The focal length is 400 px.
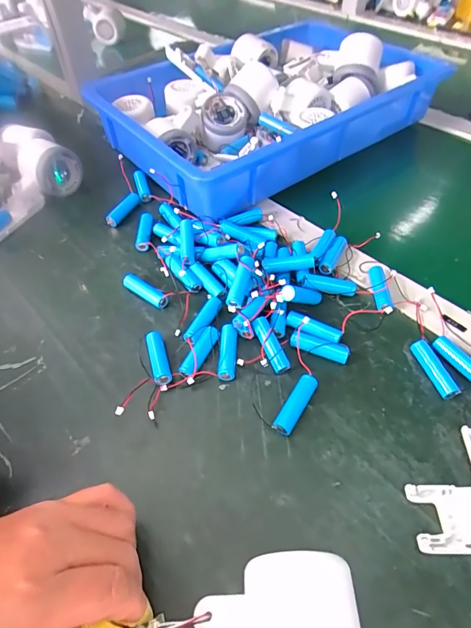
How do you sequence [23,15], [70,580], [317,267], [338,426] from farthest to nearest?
[23,15], [317,267], [338,426], [70,580]

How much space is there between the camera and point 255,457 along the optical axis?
0.971 ft

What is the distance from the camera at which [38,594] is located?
170 millimetres

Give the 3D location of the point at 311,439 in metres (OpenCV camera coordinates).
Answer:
(0.058, 0.096, 0.301)

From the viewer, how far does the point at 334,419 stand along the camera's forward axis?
0.311 meters

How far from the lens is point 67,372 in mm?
342

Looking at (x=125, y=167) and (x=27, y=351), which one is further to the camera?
(x=125, y=167)

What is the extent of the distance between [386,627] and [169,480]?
15.9 centimetres

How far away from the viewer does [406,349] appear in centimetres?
34.6

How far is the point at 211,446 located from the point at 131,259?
0.224m

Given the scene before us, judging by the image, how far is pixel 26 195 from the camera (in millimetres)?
487

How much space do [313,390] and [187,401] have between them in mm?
102

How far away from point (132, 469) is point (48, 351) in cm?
13.8

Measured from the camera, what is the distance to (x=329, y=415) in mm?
313

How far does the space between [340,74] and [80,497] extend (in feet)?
1.933

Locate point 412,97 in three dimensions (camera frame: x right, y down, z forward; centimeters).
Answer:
(23.1, -28.3, 51.8)

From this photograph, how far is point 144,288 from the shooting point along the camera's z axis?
1.272ft

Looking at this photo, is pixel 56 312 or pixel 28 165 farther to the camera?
pixel 28 165

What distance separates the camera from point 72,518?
0.681ft

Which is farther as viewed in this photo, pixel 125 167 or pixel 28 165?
pixel 125 167

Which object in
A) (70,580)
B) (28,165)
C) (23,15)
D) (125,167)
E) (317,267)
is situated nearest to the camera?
(70,580)

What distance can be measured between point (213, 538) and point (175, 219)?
0.317m

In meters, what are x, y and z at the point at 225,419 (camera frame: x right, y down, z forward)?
(-0.008, 0.084, 0.315)
